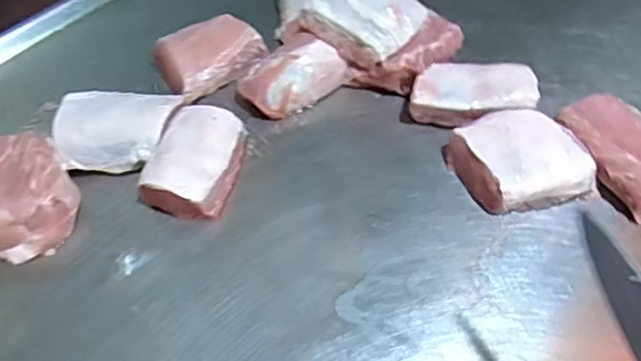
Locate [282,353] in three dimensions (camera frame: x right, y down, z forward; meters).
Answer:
(-0.043, 0.195, 0.678)

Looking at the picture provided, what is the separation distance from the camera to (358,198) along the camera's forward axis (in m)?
0.80

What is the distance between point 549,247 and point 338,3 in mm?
462

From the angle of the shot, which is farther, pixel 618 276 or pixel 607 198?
pixel 607 198

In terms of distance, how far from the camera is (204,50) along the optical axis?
3.167 feet

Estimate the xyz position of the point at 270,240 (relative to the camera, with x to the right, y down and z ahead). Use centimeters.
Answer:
(-6.4, 7.7, 77.0)

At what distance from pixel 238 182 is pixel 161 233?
0.407 feet

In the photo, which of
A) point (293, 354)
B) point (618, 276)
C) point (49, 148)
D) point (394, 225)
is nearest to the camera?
point (618, 276)

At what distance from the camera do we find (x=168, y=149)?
0.83 meters

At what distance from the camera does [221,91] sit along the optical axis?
969 millimetres

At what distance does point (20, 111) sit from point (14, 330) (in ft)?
1.82

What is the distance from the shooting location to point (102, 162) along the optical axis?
33.74 inches

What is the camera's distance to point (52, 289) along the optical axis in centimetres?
76.7

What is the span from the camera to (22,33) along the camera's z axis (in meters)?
1.16

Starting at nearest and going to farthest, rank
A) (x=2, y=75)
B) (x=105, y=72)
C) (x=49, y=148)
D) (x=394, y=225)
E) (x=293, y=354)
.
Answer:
1. (x=293, y=354)
2. (x=394, y=225)
3. (x=49, y=148)
4. (x=2, y=75)
5. (x=105, y=72)

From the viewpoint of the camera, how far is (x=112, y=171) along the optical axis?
86.2 centimetres

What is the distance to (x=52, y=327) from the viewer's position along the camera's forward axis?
73.0 centimetres

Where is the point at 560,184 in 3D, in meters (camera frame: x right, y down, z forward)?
(0.301, 0.005, 0.754)

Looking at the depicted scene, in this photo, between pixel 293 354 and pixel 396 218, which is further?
pixel 396 218

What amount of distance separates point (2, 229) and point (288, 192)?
1.203ft

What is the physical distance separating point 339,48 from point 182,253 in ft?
1.28

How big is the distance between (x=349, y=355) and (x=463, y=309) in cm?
14.3
